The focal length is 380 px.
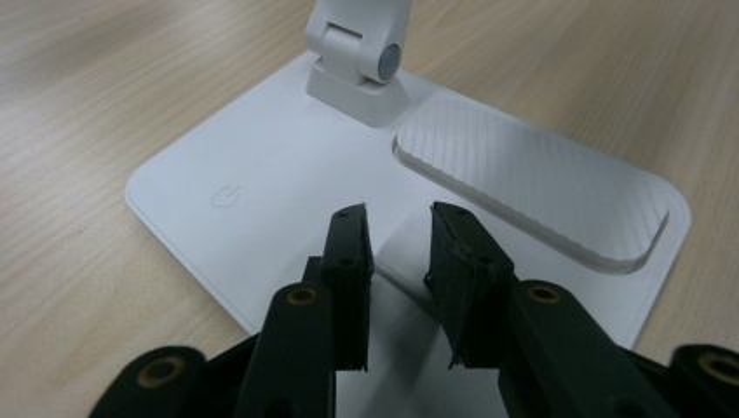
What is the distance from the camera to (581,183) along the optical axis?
0.12 m

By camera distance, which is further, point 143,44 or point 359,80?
point 143,44

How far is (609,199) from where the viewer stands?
0.380ft

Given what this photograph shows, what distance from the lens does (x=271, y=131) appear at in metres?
0.16

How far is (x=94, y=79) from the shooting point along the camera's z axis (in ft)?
0.72

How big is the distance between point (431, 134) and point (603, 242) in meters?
0.07

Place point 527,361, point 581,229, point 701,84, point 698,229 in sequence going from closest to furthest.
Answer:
point 527,361, point 581,229, point 698,229, point 701,84

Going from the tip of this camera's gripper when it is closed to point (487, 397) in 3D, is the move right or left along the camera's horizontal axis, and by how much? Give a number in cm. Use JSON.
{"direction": "right", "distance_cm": 2.0}

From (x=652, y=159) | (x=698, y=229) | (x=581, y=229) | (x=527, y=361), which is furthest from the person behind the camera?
(x=652, y=159)

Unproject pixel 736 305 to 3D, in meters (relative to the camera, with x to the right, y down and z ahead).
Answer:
(0.113, 0.030, 0.116)

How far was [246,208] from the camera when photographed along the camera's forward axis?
0.441 feet

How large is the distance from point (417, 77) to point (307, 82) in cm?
4.9

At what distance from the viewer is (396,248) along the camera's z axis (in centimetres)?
11.9

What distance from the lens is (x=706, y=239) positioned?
130mm

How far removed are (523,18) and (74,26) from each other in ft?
1.00

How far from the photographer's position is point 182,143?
0.16 metres

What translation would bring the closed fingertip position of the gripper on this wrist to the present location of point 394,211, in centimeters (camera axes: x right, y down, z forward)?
(-0.1, -0.7, 1.4)

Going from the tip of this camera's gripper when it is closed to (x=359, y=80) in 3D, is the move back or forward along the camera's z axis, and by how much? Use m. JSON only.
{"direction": "forward", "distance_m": 0.031}

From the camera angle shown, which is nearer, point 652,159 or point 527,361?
point 527,361

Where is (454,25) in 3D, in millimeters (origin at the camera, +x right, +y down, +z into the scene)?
(52, -113, 231)

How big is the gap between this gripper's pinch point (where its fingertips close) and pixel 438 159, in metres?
0.03

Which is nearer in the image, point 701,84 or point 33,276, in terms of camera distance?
point 33,276

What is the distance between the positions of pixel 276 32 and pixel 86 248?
0.17 m

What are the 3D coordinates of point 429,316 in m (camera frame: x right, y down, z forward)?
(0.017, 0.030, 0.106)

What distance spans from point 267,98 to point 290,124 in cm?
2.2

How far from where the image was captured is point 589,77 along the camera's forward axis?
19.1 cm

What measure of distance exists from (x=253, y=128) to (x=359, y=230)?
101mm
